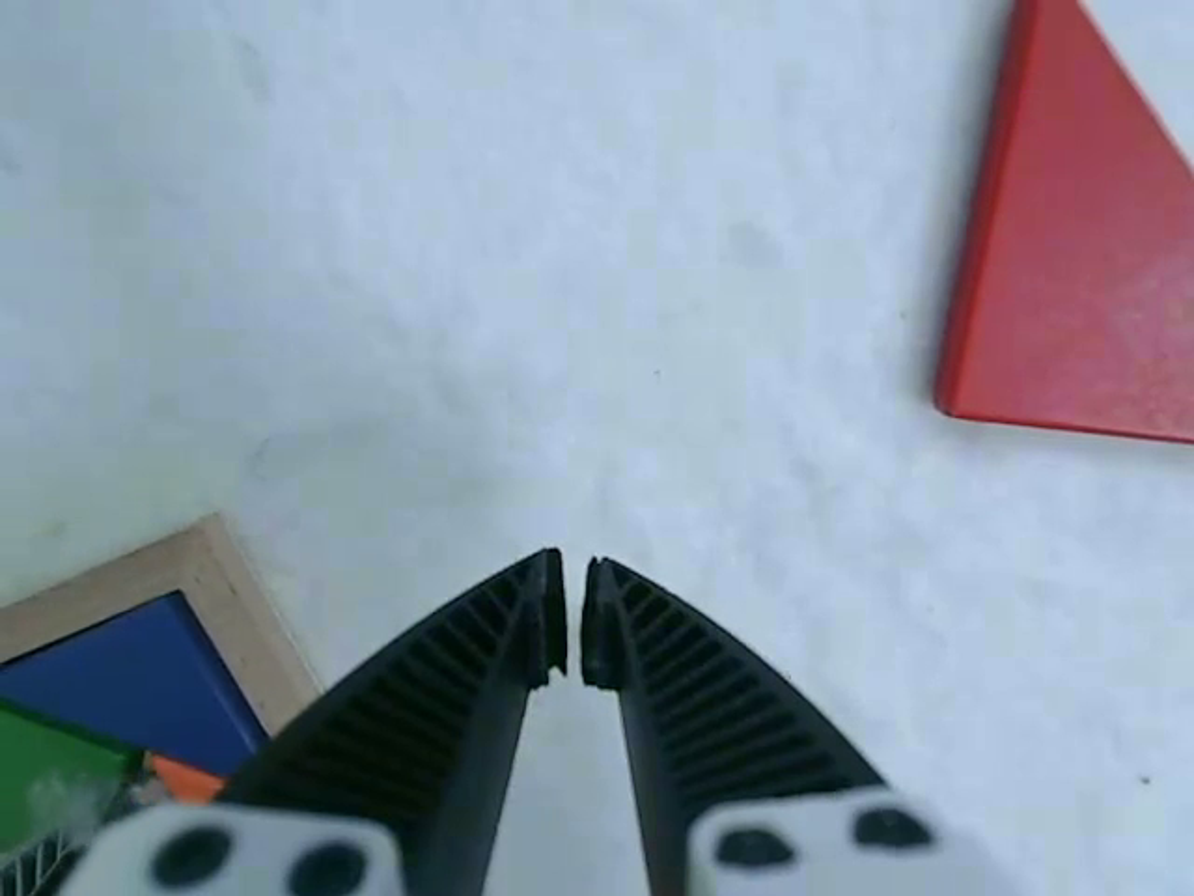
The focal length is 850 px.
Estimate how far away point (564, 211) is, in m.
0.137
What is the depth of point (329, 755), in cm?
8.6
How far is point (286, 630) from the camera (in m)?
0.169
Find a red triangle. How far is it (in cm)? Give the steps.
Location: (1071, 322)
Endpoints: (1064, 426), (1104, 42)
Span in the image = √((1104 − 1064)² + (426 − 42)²) = 386 px
True span ≈ 5.4 cm
Depth = focal length × true span / span in the image = 850 × 5.4 / 386 = 11.9 cm
